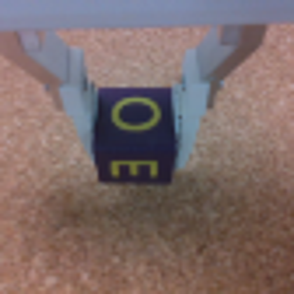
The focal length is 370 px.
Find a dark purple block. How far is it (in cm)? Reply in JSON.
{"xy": [134, 141], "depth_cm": 16.1}
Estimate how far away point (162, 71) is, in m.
0.283
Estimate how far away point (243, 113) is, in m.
0.253
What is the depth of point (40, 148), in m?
0.242
